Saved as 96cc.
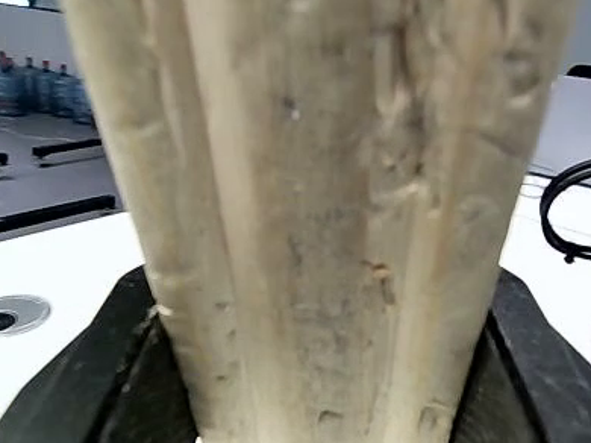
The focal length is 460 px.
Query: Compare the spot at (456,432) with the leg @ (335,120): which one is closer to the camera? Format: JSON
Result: {"estimate": "leg @ (335,120)"}
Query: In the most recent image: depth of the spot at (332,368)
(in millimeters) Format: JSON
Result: {"estimate_mm": 63}
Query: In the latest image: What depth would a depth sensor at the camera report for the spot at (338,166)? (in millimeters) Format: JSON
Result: {"estimate_mm": 49}
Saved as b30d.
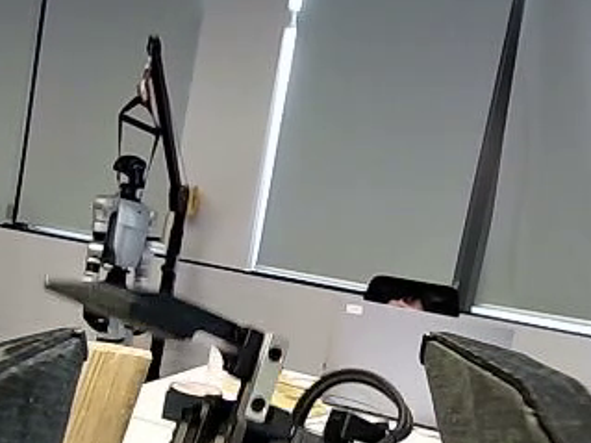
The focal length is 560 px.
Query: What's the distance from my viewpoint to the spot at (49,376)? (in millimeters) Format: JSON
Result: {"estimate_mm": 80}
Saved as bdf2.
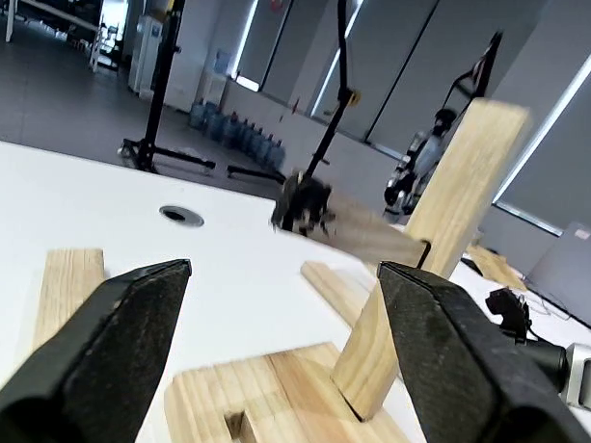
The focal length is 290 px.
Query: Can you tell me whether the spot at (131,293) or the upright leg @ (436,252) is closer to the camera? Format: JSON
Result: {"estimate": "spot at (131,293)"}
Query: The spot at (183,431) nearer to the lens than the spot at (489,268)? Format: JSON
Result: {"estimate": true}
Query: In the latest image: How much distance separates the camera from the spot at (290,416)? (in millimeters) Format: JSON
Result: {"estimate_mm": 173}
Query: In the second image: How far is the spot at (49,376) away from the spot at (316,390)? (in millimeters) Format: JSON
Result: {"estimate_mm": 201}
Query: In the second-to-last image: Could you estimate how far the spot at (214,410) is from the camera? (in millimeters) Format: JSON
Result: {"estimate_mm": 219}
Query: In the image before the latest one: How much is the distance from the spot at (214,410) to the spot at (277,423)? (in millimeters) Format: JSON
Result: {"estimate_mm": 27}
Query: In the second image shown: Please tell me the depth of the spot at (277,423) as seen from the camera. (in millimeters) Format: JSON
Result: {"estimate_mm": 223}
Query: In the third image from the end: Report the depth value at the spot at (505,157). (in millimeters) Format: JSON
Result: {"estimate_mm": 48}
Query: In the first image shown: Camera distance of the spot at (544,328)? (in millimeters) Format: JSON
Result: {"estimate_mm": 62}
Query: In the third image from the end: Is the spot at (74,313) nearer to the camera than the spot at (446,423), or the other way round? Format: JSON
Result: {"estimate": "spot at (446,423)"}
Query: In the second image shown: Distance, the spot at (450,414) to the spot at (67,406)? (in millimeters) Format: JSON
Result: {"estimate_mm": 62}
